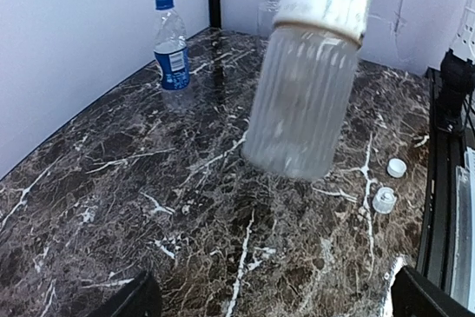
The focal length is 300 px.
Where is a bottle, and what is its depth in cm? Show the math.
Pixel: (309, 64)
Edge pixels: (271, 36), (356, 57)
Size in pixels = √((356 - 271)² + (57 - 36)²) = 88 px
Physical size ≈ 4.6 cm
Depth = focal length · physical size / size in pixels = 300 · 4.6 / 88 = 15.7 cm
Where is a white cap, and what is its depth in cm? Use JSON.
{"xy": [385, 198], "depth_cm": 40.1}
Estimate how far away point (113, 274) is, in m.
0.320
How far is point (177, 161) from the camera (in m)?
0.482
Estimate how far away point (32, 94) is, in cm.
47.6
